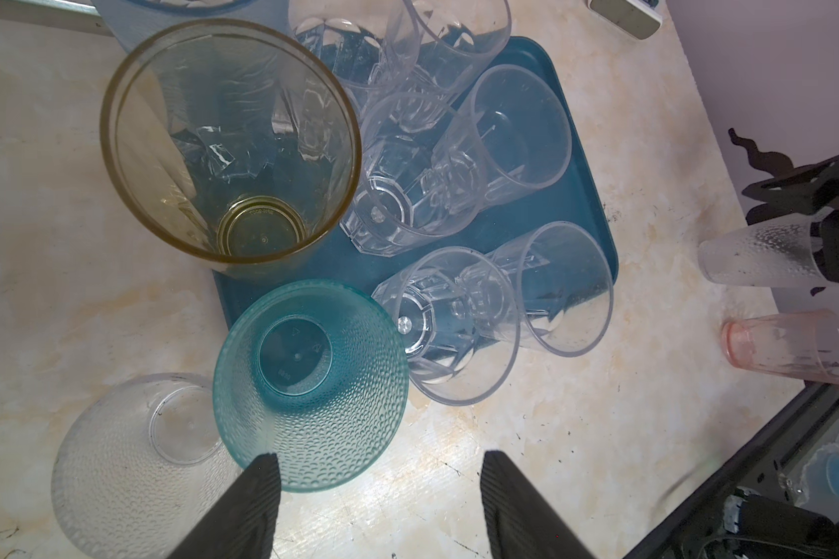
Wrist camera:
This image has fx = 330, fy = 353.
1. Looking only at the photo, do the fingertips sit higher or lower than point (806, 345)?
lower
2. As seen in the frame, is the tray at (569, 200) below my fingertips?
no
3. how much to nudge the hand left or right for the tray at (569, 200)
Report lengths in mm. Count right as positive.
+208
